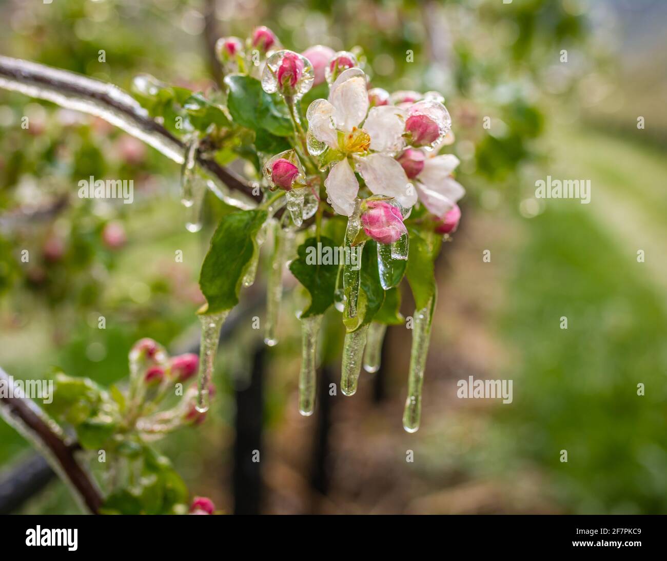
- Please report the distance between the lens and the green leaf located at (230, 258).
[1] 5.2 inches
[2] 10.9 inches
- [2]
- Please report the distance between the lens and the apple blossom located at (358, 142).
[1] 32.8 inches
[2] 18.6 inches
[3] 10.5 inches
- [3]
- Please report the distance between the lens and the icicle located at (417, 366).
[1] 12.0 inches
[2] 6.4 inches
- [1]
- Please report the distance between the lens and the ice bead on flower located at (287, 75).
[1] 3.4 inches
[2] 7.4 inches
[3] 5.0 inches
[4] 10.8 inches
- [4]
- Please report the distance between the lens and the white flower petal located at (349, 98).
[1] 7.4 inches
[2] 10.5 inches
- [2]
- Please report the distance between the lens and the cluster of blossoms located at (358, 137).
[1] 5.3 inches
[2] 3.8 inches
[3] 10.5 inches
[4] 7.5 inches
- [3]
